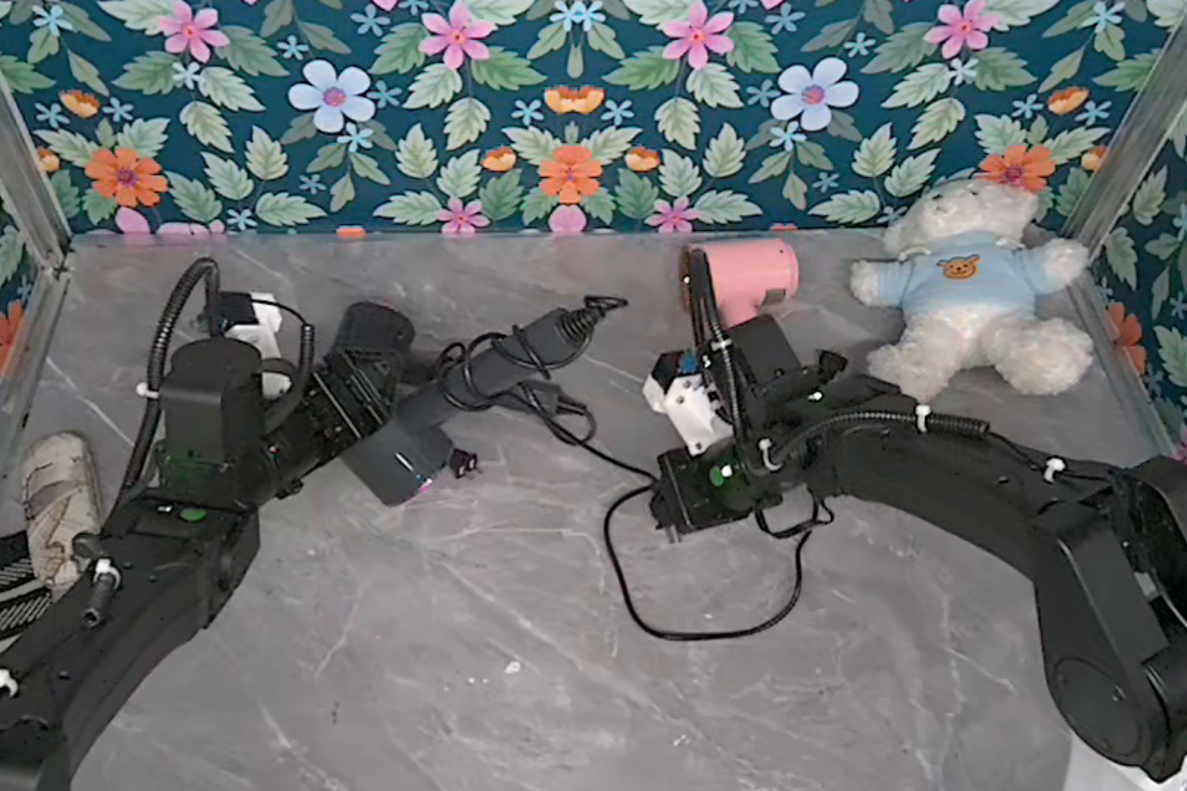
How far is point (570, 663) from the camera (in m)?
0.915
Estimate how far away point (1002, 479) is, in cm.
57.8
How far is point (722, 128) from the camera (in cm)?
115.4
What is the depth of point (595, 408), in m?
1.067
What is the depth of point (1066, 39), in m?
1.069
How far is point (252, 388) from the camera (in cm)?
68.5
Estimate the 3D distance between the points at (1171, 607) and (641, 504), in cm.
52.4
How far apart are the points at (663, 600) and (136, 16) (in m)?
0.743
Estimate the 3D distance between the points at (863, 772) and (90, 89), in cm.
96.5
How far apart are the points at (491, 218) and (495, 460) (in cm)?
32.3
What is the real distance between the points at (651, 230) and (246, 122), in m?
0.472
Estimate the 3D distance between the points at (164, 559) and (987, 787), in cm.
65.9
